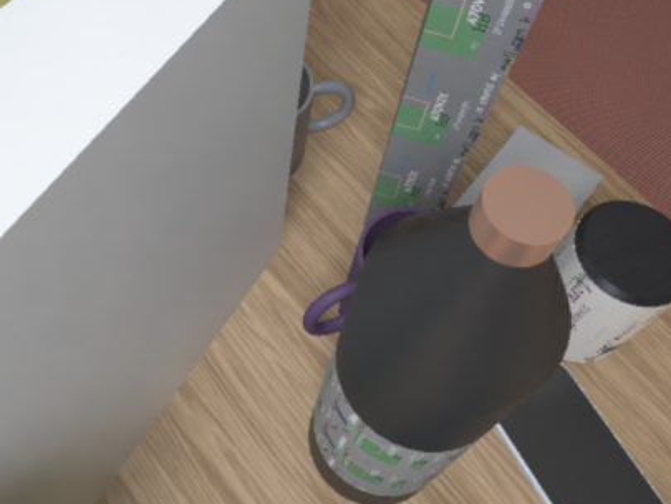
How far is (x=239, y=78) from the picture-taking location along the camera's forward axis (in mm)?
331

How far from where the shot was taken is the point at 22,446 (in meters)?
0.327

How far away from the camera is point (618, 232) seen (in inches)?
19.55

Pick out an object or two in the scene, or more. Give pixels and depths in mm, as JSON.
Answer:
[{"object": "bottle", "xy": [444, 337], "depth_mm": 289}, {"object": "phone", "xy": [593, 489], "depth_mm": 526}]

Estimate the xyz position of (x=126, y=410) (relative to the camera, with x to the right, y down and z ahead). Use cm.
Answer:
(-12.2, 9.2, 44.2)

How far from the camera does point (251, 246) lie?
50.2 centimetres

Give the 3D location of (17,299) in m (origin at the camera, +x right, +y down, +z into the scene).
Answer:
(-0.108, 0.016, 0.254)

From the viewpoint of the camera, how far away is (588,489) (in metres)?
0.525

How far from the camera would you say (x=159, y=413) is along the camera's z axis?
1.698ft

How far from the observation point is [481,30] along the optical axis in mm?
404

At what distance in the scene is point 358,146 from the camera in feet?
2.093
